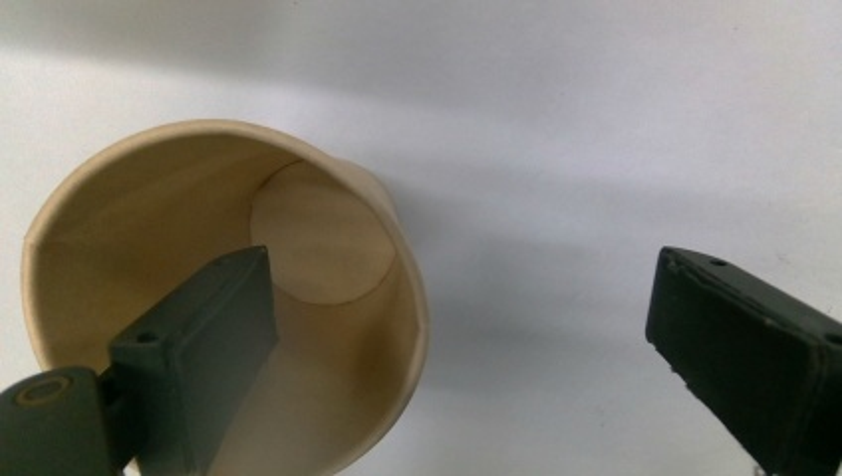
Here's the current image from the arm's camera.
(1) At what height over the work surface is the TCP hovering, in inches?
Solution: 1.8 inches
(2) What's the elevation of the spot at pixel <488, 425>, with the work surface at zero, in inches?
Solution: 0.0 inches
